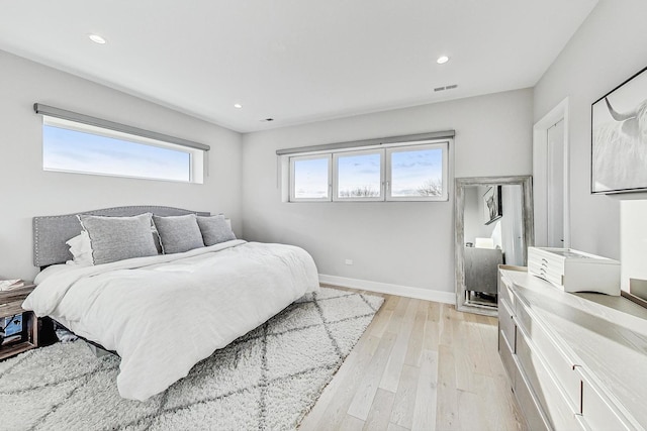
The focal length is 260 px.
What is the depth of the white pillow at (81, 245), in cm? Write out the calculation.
Edges: (77, 235), (88, 265)
True size ≈ 30.6 cm
Size in the image = √((88 - 77)² + (265 - 235)²) = 32 px
Depth = focal length · true size / size in the image = 260 · 30.6 / 32 = 248.6 cm
